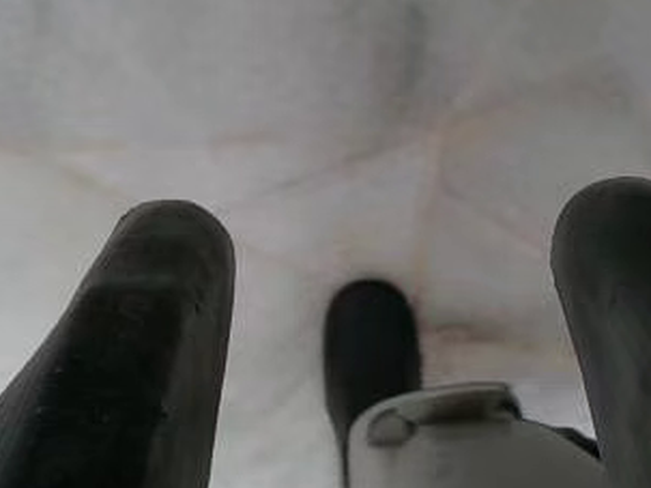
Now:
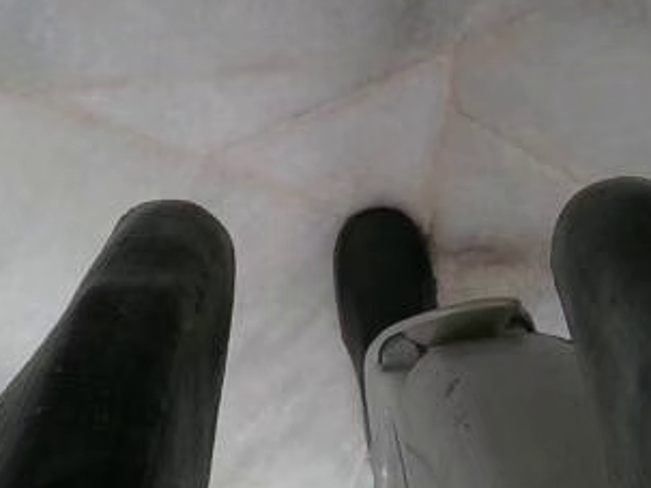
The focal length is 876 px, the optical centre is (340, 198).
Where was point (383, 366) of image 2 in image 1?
[371, 441]
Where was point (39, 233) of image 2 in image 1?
[25, 290]
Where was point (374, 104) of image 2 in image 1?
[363, 178]
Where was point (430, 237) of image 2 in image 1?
[415, 312]
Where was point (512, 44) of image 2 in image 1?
[499, 126]
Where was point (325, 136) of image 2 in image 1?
[314, 207]
